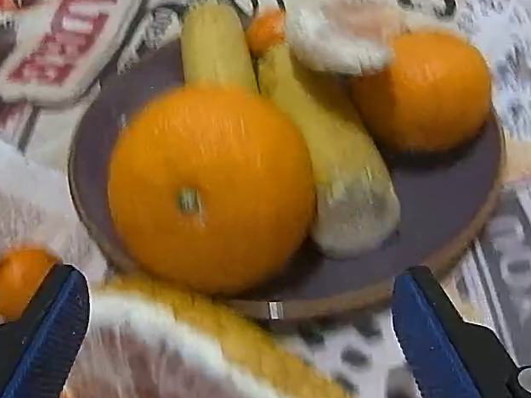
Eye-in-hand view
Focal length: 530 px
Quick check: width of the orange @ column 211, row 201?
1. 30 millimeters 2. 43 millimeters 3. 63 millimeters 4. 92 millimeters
3
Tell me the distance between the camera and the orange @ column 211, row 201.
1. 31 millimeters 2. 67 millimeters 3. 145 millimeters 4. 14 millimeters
3
